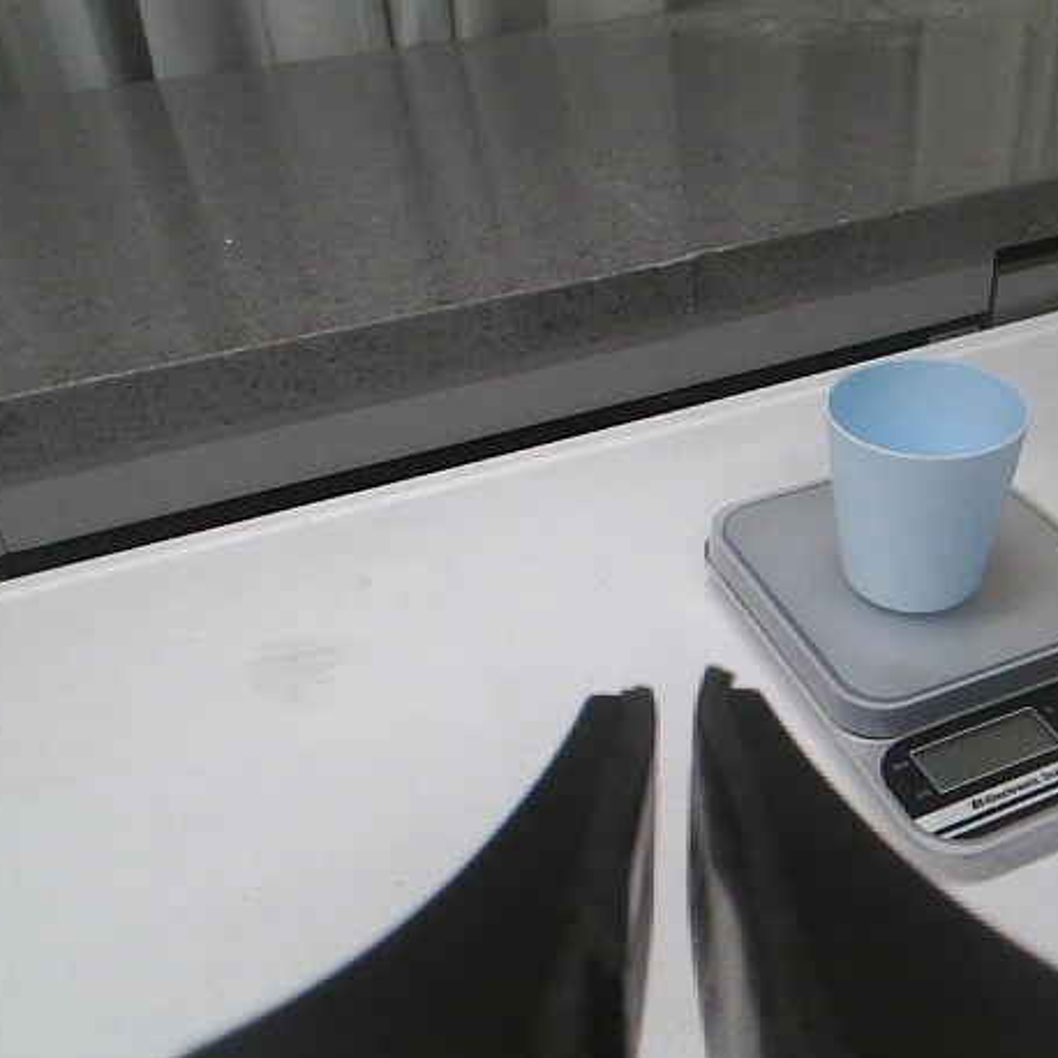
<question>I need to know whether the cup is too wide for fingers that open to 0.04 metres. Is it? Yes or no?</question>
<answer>Yes</answer>
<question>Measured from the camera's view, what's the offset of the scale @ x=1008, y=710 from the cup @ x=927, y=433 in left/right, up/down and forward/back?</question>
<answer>Right: 0.024 metres / down: 0.107 metres / back: 0.029 metres</answer>
